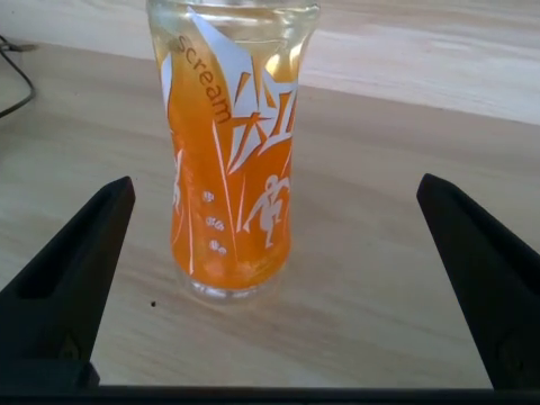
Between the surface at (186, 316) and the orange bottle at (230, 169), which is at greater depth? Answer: the surface at (186, 316)
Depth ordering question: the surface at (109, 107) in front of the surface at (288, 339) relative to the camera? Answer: nope
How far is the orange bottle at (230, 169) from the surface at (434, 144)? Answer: 318 millimetres
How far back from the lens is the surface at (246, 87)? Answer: 133 millimetres
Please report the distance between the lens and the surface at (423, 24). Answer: 431 millimetres
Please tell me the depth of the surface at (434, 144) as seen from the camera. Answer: 402 millimetres
